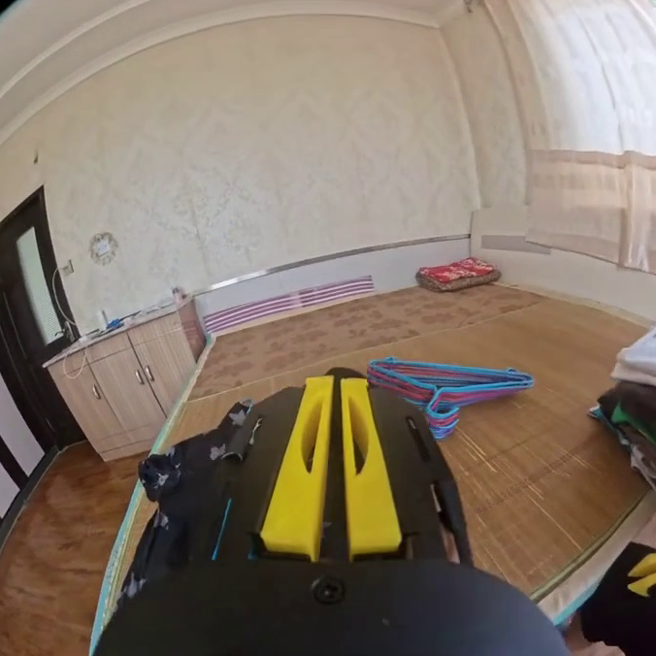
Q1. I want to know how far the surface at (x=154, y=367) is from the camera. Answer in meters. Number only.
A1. 1.43

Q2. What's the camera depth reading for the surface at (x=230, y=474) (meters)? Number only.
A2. 0.07

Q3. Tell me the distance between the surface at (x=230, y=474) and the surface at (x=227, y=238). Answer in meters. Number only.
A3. 1.89

